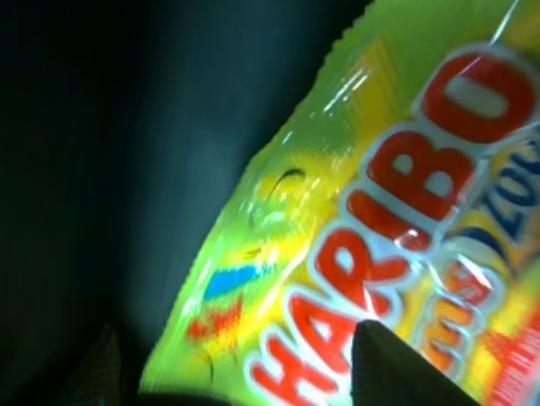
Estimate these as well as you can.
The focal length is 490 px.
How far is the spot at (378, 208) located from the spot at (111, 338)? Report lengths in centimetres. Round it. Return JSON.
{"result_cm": 7}

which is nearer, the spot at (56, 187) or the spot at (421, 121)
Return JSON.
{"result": "spot at (421, 121)"}

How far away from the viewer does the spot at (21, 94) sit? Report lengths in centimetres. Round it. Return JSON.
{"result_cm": 13}

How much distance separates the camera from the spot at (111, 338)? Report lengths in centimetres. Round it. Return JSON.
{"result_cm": 9}

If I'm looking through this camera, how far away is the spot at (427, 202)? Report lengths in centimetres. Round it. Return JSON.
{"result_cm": 11}

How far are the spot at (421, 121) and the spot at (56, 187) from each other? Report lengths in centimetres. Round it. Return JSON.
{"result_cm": 10}

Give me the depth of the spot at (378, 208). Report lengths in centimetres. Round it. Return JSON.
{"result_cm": 12}

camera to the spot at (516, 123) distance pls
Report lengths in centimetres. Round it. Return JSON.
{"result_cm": 11}

